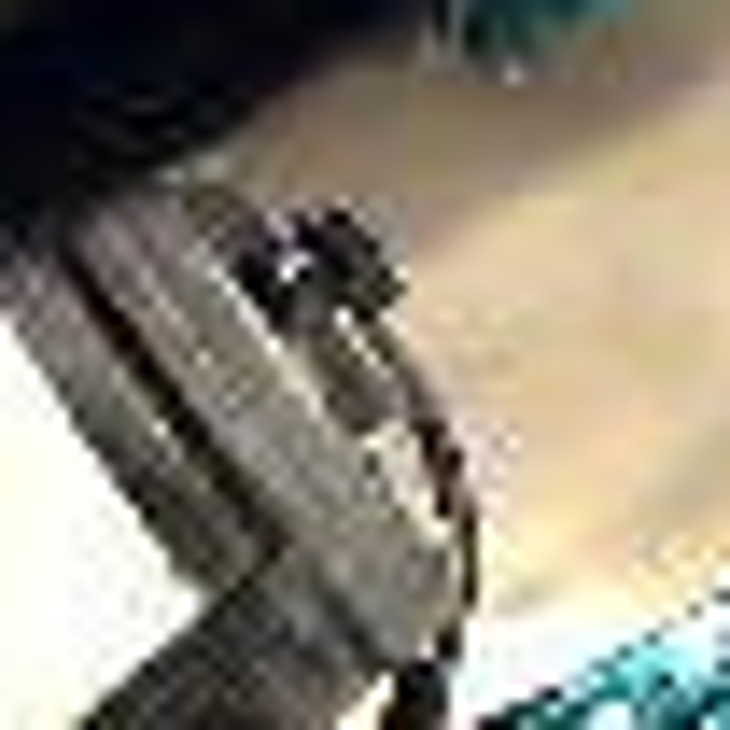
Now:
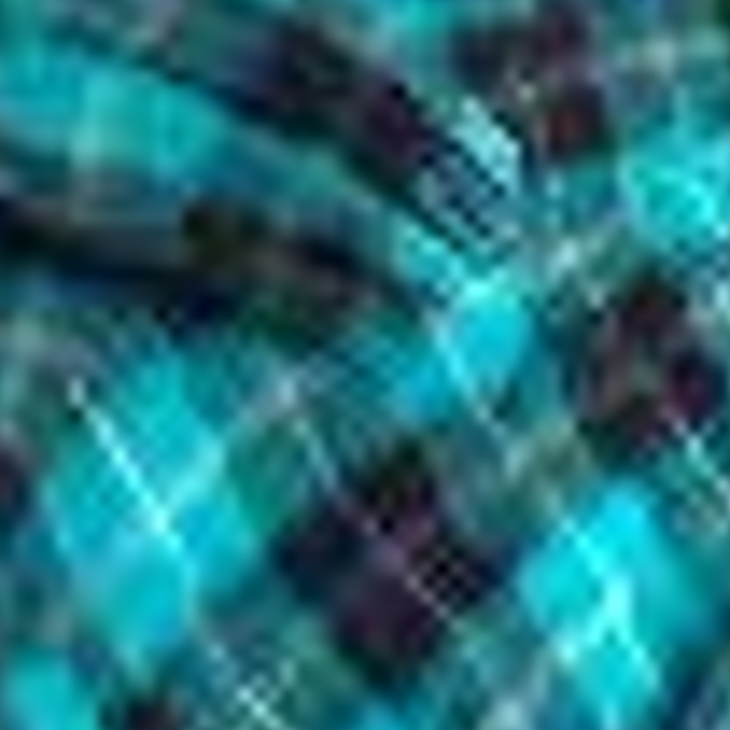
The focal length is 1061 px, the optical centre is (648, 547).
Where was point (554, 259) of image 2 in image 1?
out of view
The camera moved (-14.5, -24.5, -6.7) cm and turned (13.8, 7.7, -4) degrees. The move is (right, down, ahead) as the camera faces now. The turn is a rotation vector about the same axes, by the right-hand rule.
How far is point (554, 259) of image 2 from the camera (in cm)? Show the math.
Same point in image 1: out of view, so can't triangulate
Depth by eye: about 26.0 cm
